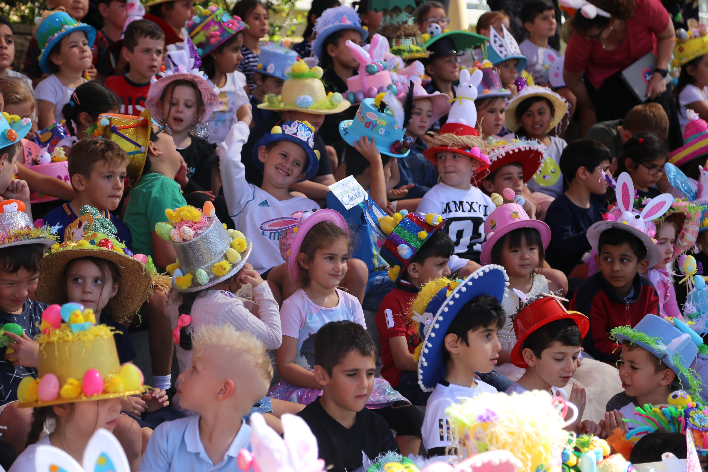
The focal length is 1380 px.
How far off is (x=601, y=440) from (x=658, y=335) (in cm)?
217

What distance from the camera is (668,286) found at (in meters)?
10.1

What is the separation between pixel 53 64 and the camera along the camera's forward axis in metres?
10.5

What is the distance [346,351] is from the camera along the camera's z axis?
5914 mm

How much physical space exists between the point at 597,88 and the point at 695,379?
8035mm

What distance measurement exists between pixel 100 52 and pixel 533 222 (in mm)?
4743

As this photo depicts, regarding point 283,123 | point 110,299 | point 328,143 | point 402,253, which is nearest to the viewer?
point 110,299

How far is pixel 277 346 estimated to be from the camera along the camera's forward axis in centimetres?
662

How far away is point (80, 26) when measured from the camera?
10.5m

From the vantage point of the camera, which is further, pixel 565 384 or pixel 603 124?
pixel 603 124

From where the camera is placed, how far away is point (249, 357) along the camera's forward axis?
497cm

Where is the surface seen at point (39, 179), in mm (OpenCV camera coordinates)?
(-1866, -332, 8148)

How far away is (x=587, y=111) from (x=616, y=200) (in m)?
5.79

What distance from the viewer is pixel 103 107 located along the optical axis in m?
8.99

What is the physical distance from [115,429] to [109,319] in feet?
4.89

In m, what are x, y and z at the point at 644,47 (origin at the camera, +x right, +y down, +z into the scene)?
(2.99, -1.94, 14.16)

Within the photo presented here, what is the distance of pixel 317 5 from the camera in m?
15.0

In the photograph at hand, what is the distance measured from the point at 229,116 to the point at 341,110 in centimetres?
143

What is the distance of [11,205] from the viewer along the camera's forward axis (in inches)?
250

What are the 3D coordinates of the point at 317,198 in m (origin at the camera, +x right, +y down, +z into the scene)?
(-0.27, -0.28, 10.09)

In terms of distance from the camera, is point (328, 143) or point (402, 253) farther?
point (328, 143)

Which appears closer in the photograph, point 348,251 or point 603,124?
point 348,251

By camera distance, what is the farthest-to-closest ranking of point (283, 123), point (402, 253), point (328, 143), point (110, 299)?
point (328, 143), point (283, 123), point (402, 253), point (110, 299)
